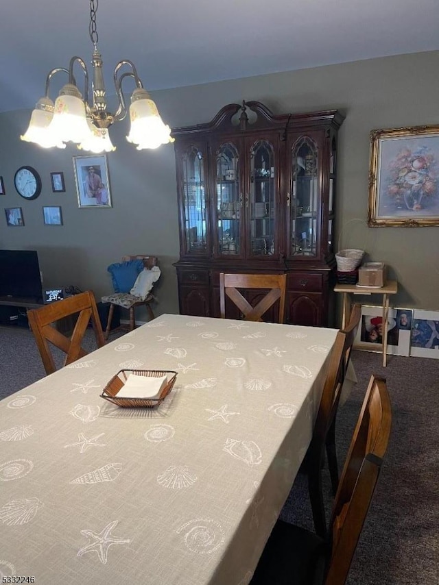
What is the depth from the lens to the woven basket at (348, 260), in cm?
330.2
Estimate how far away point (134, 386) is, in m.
1.334
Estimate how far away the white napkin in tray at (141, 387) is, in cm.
134.5
